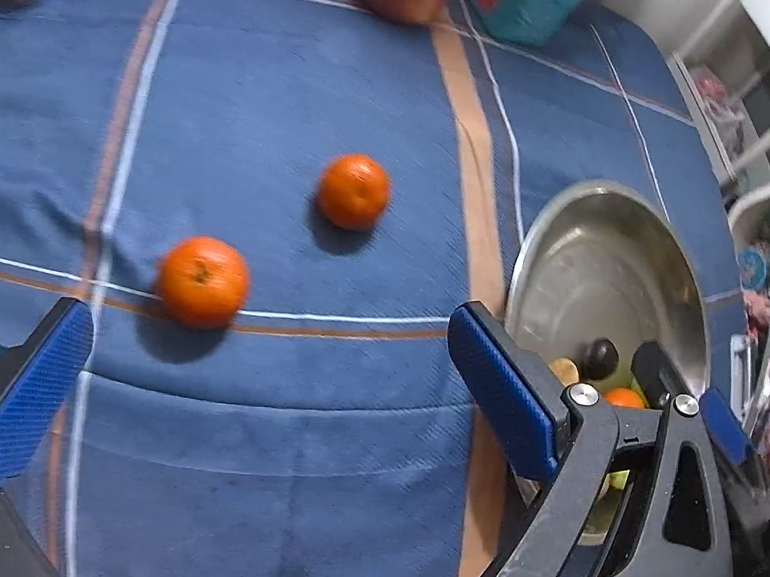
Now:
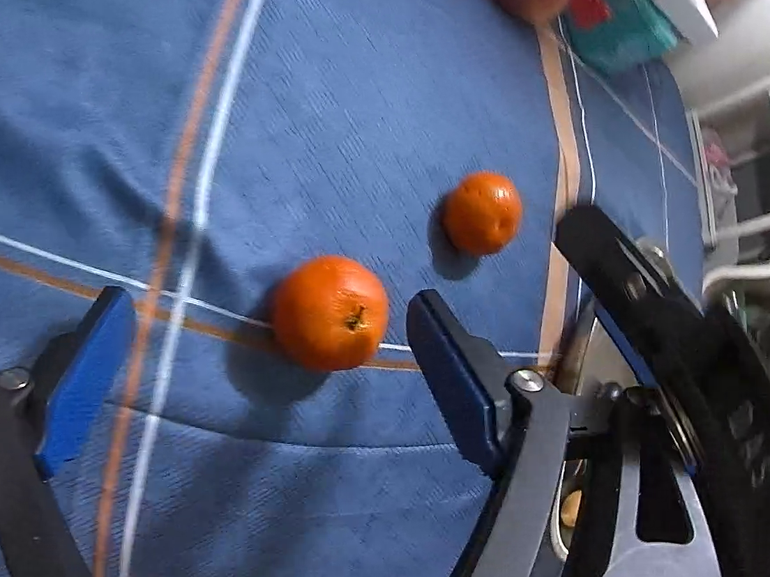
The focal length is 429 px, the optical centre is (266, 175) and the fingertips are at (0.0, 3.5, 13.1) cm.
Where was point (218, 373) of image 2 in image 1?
[131, 337]
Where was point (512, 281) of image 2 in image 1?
[418, 251]
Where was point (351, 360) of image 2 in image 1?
[213, 311]
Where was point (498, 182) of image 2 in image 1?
[355, 161]
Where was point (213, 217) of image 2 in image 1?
[120, 227]
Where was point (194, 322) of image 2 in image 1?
[111, 300]
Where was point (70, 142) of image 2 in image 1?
[27, 192]
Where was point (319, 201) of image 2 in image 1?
[201, 206]
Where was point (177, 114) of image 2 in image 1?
[94, 164]
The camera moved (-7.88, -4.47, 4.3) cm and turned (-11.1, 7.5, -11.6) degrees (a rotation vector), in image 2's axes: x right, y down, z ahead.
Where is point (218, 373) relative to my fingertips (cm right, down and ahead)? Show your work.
Same point in image 1: (131, 337)
Lens distortion: too large to triangulate
Depth by eye: about 13.5 cm
Right of the camera: about -1.6 cm
Down from the camera: about 6.8 cm
Offset = (right, down, depth) - fingertips = (-1.6, 6.8, 13.5) - (0.0, 3.5, 13.1) = (-1.6, 3.3, 0.4) cm
Would closing now pinch that exact spot? no
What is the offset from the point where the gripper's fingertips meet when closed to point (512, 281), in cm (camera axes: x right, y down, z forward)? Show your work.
Same point in image 1: (418, 251)
Lens distortion: too large to triangulate
Depth by eye: about 18.7 cm
Right of the camera: about 12.5 cm
Down from the camera: about 5.4 cm
Offset = (right, down, depth) - fingertips = (12.5, 5.4, 18.7) - (0.0, 3.5, 13.1) = (12.5, 1.9, 5.6) cm
Would closing now pinch that exact spot? no
